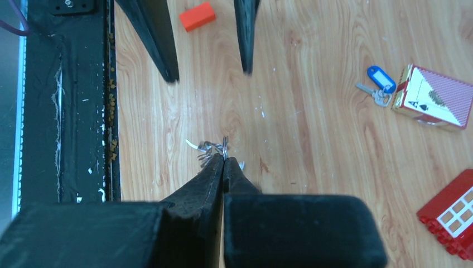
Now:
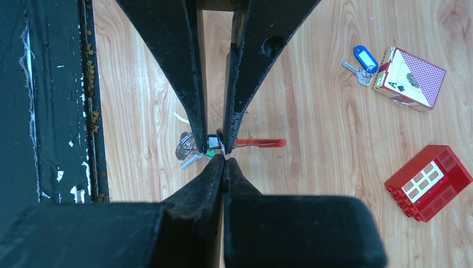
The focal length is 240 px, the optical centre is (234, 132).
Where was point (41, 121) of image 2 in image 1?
[66, 150]
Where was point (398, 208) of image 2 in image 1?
[437, 243]
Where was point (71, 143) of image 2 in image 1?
[90, 170]
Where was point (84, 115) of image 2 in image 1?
[103, 143]
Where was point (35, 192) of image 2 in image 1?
hidden
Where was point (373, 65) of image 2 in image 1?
[390, 85]
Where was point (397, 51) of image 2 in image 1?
[416, 69]
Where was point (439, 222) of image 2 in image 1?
out of view
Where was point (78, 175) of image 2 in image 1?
[95, 201]
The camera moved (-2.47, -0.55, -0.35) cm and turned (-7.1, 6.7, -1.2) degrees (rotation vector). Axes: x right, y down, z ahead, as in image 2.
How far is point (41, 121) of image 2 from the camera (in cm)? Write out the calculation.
Same point in image 1: (66, 150)
Lens distortion: small
Corrected for the turn = (66, 150) rotated by (7.1, -6.7, 1.2) degrees = (20, 116)
Shift in x = 20 - 41 = -21 px
Pixels from centre = 20 - 234 = -214 px
Depth = (focal length * move right - pixels from centre * move ahead) / shift = (240 * (-2.47) - (-214) * (-0.35)) / (-21) = (-592.8 - 74.9) / (-21) = -667.7 / (-21) = 31.8 cm
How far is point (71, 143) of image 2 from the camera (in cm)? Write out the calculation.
Same point in image 1: (90, 170)
Lens distortion: small
Corrected for the turn = (90, 170) rotated by (7.1, -6.7, 1.2) degrees = (50, 138)
Shift in x = 50 - 71 = -21 px
Pixels from centre = 50 - 234 = -184 px
Depth = (focal length * move right - pixels from centre * move ahead) / shift = (240 * (-2.47) - (-184) * (-0.35)) / (-21) = (-592.8 - 64.4) / (-21) = -657.2 / (-21) = 31.3 cm
